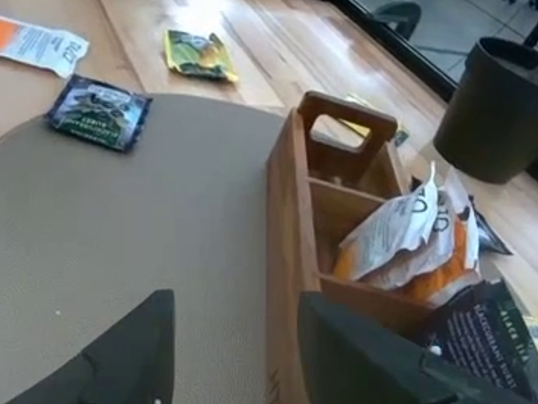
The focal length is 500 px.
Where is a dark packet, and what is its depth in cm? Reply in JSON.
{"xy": [99, 112], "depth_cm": 35.7}
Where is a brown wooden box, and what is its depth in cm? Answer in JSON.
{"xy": [310, 179], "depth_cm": 28.9}
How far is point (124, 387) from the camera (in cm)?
6.3
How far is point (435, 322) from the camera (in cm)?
22.9
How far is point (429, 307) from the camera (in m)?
0.237
